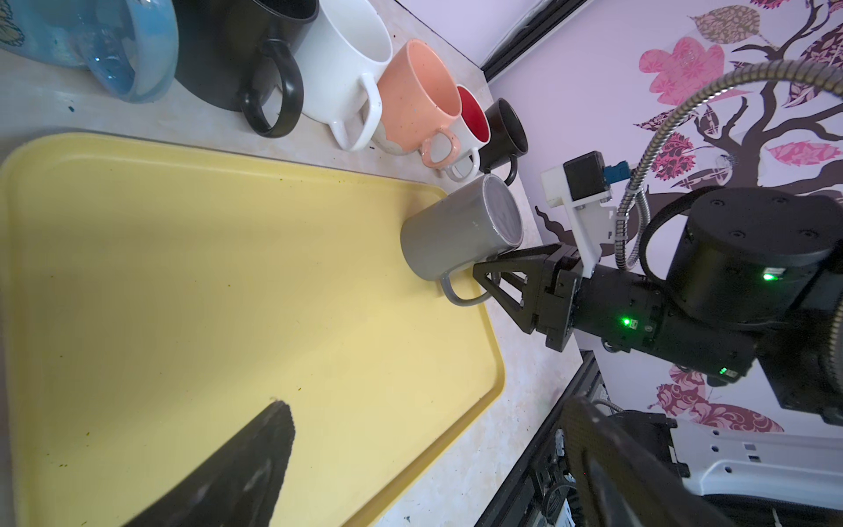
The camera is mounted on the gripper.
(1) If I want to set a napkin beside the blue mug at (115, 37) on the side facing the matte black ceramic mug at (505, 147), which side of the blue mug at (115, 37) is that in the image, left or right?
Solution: right
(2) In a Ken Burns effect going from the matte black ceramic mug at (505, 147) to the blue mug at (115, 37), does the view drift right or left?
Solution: left
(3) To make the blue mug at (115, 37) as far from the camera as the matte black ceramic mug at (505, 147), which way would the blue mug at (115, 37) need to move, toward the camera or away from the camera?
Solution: away from the camera
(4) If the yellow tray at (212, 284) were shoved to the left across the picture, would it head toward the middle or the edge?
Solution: the edge
